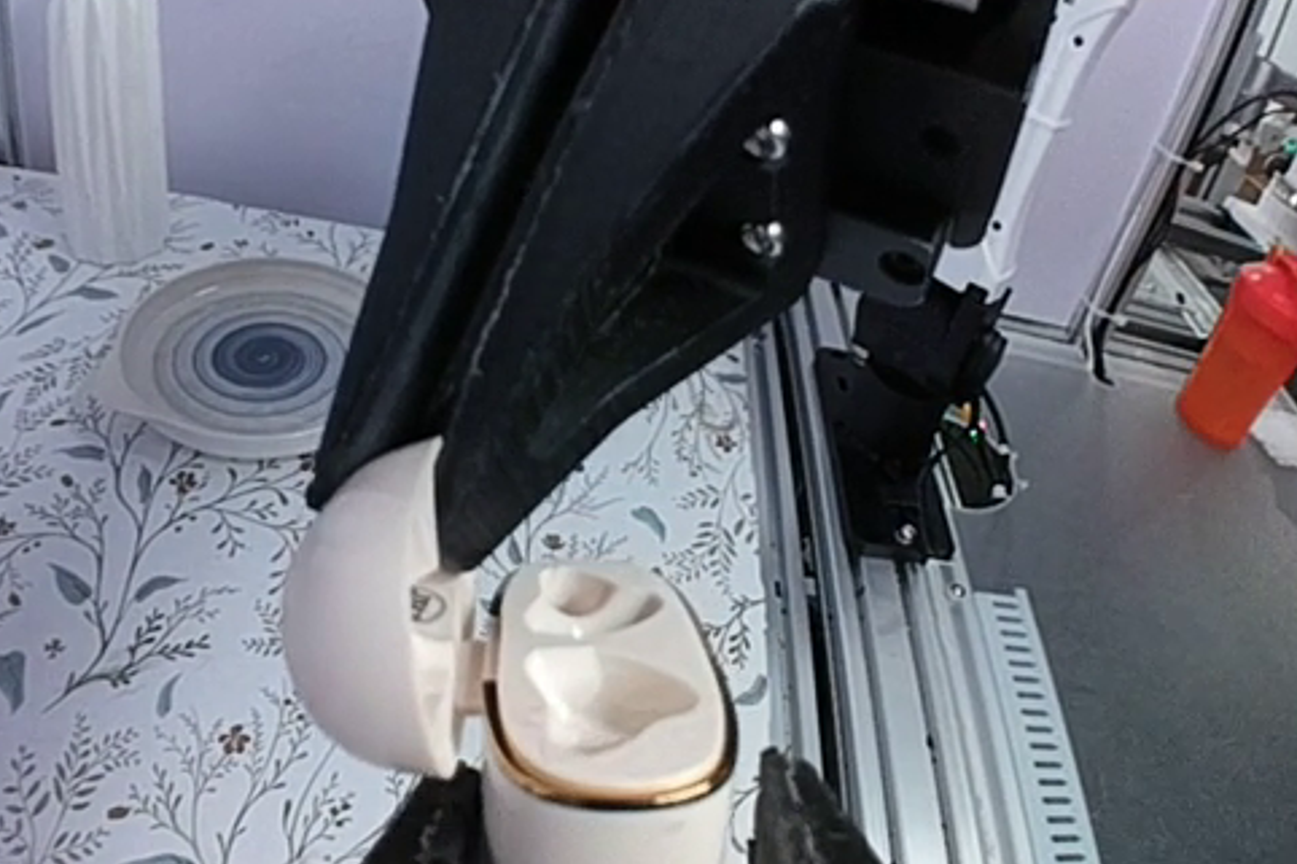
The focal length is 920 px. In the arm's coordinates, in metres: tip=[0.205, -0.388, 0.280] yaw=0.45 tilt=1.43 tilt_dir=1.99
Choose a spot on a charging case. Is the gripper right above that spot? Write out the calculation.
Charging case: at (593, 685)
Going straight down, the gripper lands at: (621, 797)
Error right in the picture ~ -0.007 m
Error up in the picture ~ 0.002 m
Picture right, in the arm's axes = (cos(yaw), sin(yaw)) = (cos(0.45), sin(0.45)) = (0.900, 0.435)
Picture up, in the arm's axes = (-sin(yaw), cos(yaw)) = (-0.435, 0.900)
Move = error right * picture right + error up * picture up = -0.007 * (0.900, 0.435) + 0.002 * (-0.435, 0.900) = (-0.007, -0.001) m
New position = tip + move = (0.205, -0.388) + (-0.007, -0.001) = (0.198, -0.389) m
Distance to move = sqrt((-0.007)**2 + (-0.001)**2) = 0.007 m
Lined up (within 0.02 m)? 0.007 < 0.02, so yes
